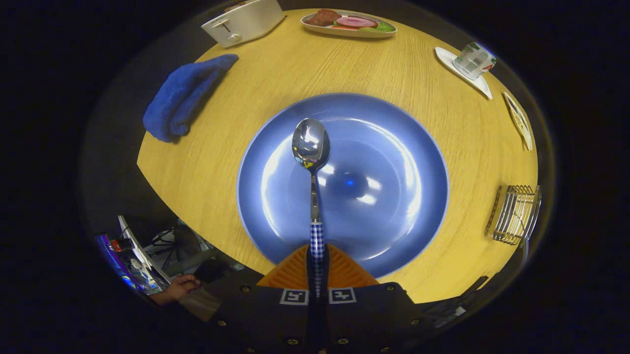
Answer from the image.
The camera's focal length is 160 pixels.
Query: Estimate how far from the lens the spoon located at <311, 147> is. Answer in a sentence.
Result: That's 14.8 cm.
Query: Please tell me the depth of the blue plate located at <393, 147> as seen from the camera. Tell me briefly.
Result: Somewhere near 15.2 cm.
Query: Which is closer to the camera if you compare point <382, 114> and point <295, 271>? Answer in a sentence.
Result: Point <295, 271> is nearer the lens.
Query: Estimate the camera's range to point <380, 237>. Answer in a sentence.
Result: I'd estimate 15.3 cm.
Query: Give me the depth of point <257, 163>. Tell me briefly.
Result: Looks like 14.9 cm.
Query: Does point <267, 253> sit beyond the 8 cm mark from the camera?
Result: yes
